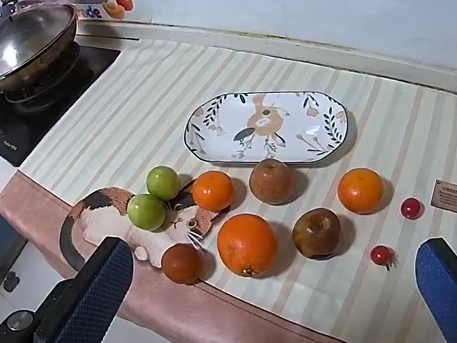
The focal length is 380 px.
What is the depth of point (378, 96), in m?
0.673
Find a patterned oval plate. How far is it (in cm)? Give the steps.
Pixel: (268, 127)
Opposite edges: (185, 126), (350, 130)
Apparent size = √((350 - 185)² + (130 - 126)²) = 165 px
Actual size ≈ 28.7 cm
Distance from the camera = focal length · actual size / apparent size = 380 · 28.7 / 165 = 66.1 cm
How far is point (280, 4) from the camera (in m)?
0.701
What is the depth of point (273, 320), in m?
0.439
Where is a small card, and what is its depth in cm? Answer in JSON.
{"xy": [456, 196], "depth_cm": 51.3}
